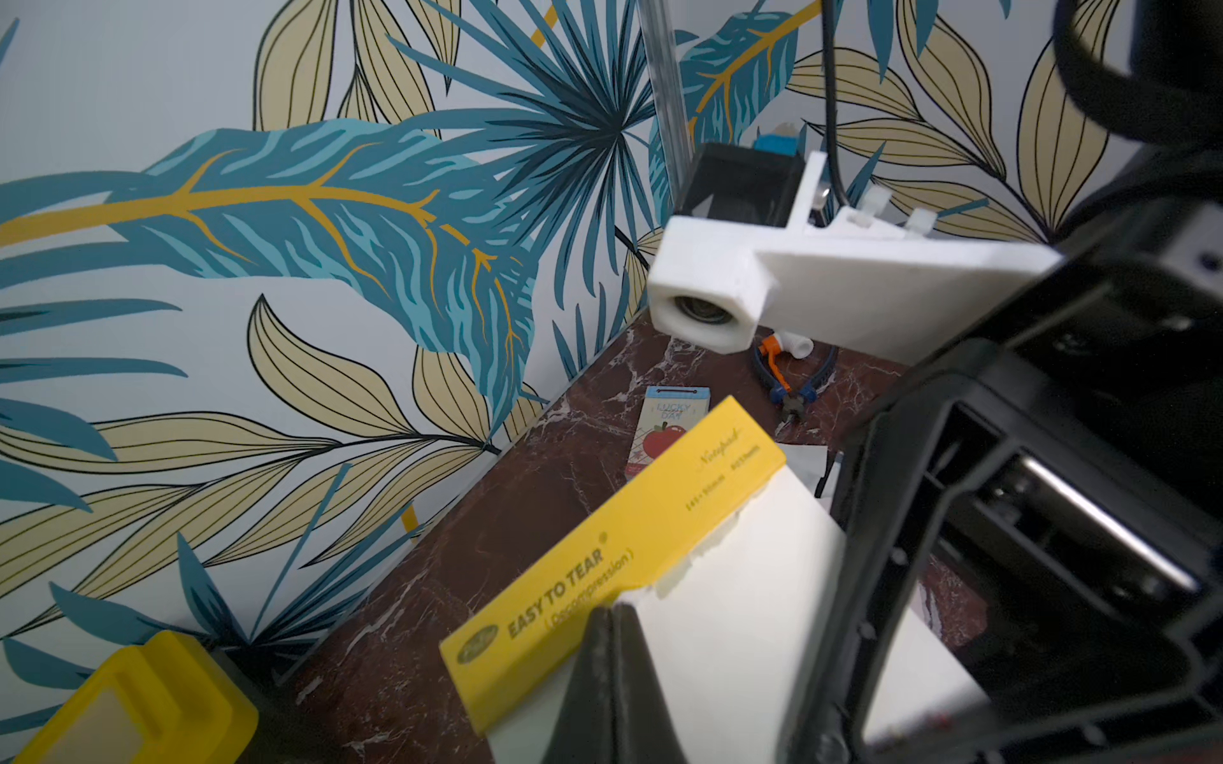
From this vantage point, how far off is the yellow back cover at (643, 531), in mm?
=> ~100 mm
